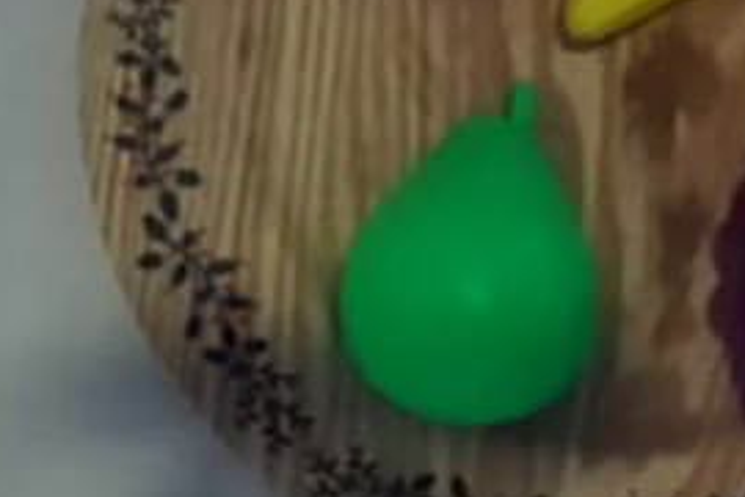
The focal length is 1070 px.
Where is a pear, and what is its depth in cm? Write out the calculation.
Pixel: (470, 294)
Edges: (414, 168), (517, 419)
Size in the image = √((517 - 414)² + (419 - 168)²) = 271 px
Real size ≈ 7.1 cm
Distance = focal length × real size / size in the image = 1070 × 7.1 / 271 = 28.0 cm
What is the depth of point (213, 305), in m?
0.32
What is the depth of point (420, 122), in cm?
31.2
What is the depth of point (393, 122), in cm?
31.3
